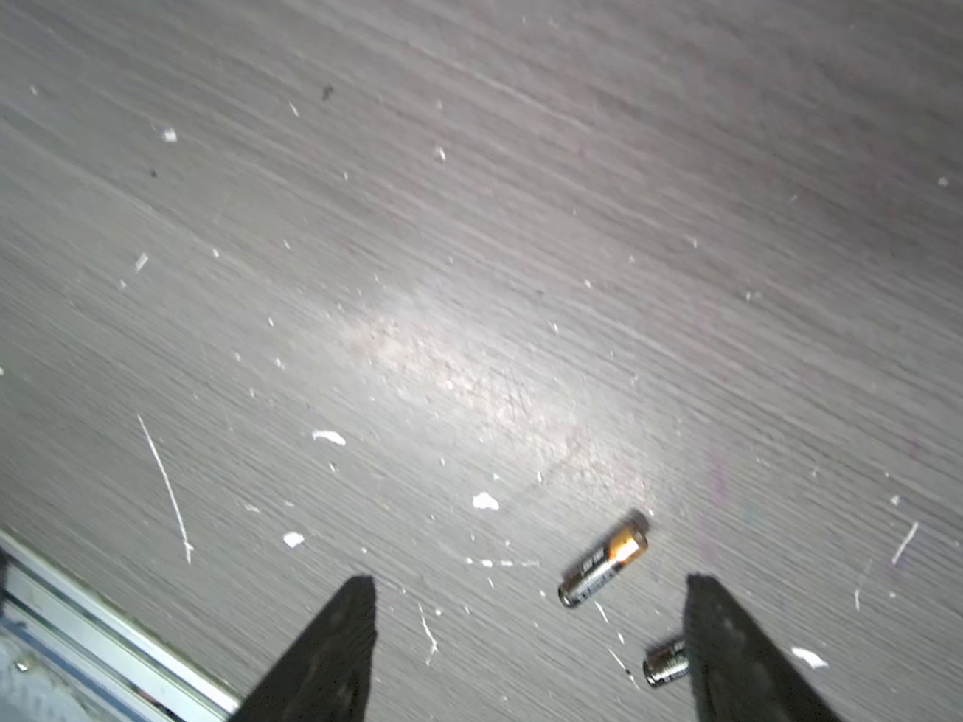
Question: Where does the gold-capped battery at (627, 544) sit laterally compared with the fingertips in cm? No need to be exact.
Answer: right by 4

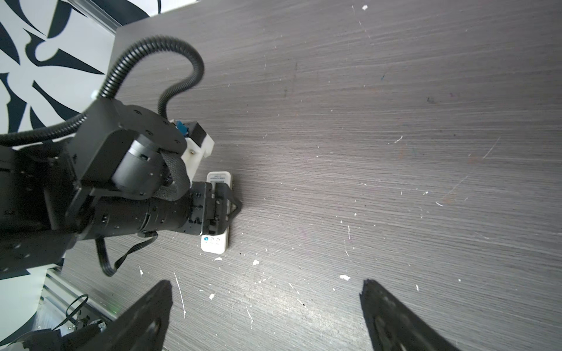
Question: Where does the remote control at (213, 243) sit laterally compared with the fingertips in cm? No need to be exact.
Answer: left by 9

